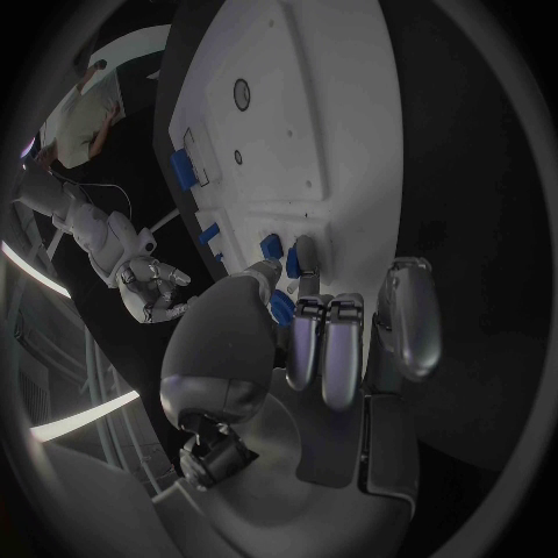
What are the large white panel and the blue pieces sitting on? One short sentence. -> They're on the white table.
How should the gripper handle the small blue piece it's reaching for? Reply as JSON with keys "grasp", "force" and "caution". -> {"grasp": "pinch between the fingertips", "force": "light", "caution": "avoid knocking the other blue pieces close by"}
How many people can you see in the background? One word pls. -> One
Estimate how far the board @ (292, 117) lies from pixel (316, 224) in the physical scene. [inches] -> 2.5 inches
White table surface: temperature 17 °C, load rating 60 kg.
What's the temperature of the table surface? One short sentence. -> The table surface is at 17 °C.
